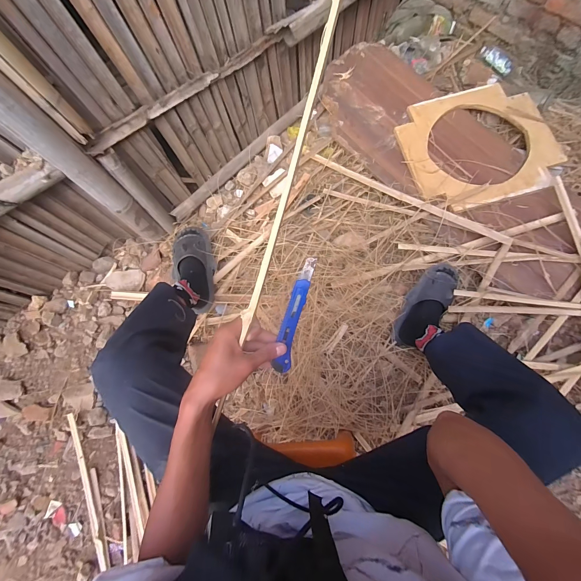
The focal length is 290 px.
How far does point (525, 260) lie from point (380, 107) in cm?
73.8

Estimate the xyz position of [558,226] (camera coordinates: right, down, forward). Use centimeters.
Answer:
(81.9, -19.6, 87.8)

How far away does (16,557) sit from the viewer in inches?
30.83

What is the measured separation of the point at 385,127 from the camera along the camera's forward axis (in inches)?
41.83

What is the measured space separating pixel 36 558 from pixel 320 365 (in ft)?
3.072

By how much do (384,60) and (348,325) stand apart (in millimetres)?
1028

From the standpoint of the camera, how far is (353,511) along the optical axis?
0.461m

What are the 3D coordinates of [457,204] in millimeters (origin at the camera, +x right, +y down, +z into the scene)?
(541, -280, 933)

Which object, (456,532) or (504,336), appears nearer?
(456,532)

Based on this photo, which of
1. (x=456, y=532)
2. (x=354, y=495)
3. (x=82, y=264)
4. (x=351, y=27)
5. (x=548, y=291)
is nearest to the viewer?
(x=456, y=532)

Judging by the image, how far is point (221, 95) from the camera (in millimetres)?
887

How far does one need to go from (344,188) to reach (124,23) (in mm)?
712

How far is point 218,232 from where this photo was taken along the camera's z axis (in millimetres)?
989

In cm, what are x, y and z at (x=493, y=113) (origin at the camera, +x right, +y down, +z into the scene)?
(73.8, -64.3, 104.3)

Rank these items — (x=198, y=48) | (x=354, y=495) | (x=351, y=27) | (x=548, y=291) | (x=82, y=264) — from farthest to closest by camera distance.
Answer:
(x=351, y=27) → (x=82, y=264) → (x=548, y=291) → (x=198, y=48) → (x=354, y=495)

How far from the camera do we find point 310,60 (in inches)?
40.95

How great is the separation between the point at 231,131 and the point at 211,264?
0.471m

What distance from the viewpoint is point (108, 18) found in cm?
59.6

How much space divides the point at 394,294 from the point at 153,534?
830mm

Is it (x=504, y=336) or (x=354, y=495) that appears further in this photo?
(x=504, y=336)

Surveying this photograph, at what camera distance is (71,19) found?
0.564 m

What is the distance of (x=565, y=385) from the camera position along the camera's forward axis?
2.665 feet

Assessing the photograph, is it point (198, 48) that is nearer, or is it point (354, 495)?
point (354, 495)
